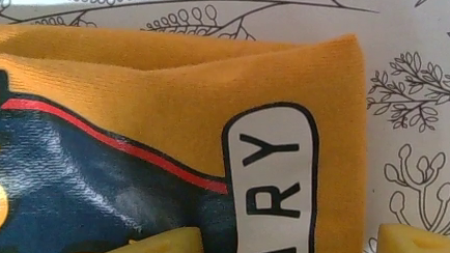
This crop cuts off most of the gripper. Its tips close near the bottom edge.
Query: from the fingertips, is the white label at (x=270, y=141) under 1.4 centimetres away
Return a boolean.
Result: False
